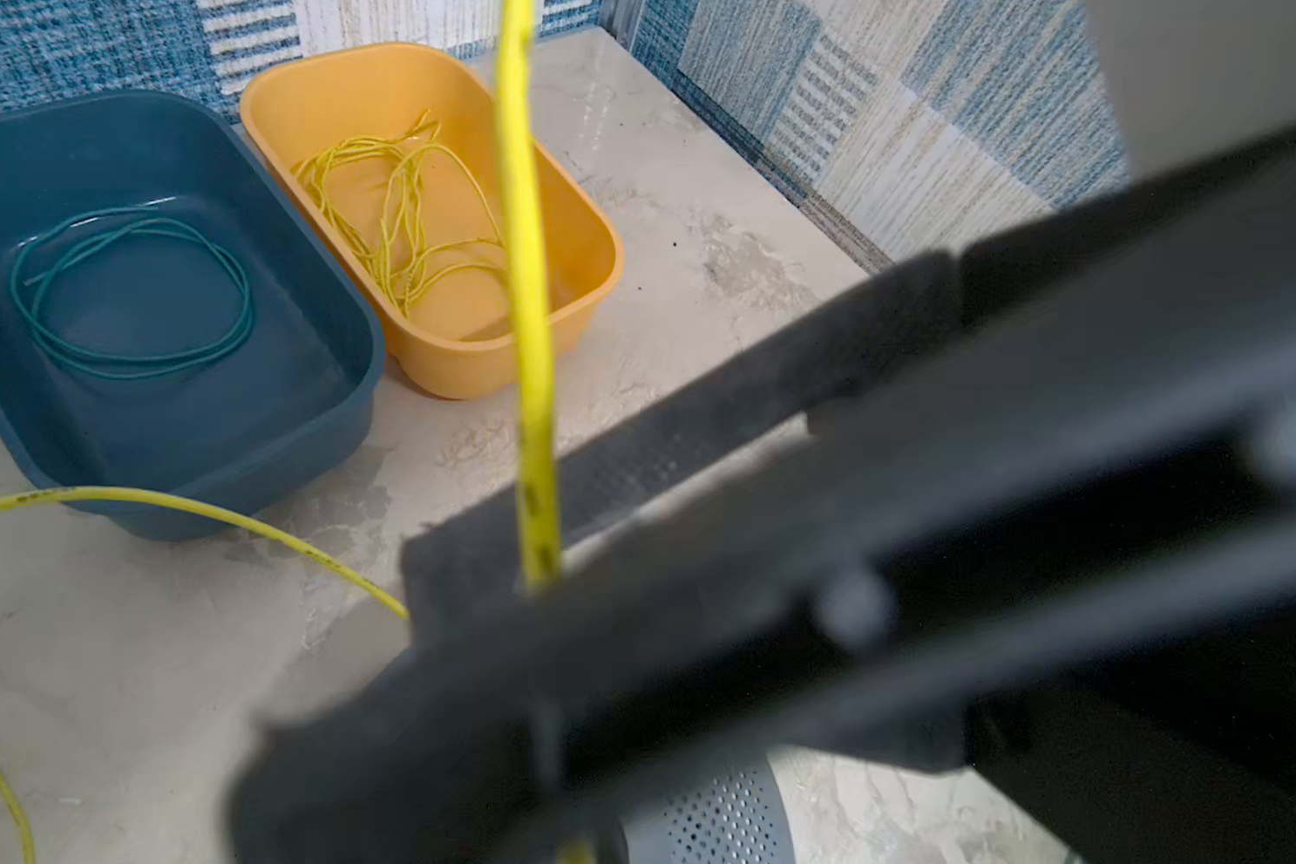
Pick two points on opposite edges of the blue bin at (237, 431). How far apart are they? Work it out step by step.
True span ~ 24.8 cm
Edges: (32, 109), (263, 507)
Span in the image = sqrt((263 - 32)**2 + (507 - 109)**2) = 460 px
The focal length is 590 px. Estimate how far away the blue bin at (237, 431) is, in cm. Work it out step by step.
Depth = focal length * true span / span in the image = 590 * 24.8 / 460 = 31.8 cm
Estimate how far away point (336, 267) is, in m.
0.322
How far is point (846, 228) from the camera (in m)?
0.589
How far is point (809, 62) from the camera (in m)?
0.545
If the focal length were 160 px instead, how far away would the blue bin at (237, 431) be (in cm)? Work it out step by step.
Depth = focal length * true span / span in the image = 160 * 24.8 / 460 = 8.6 cm
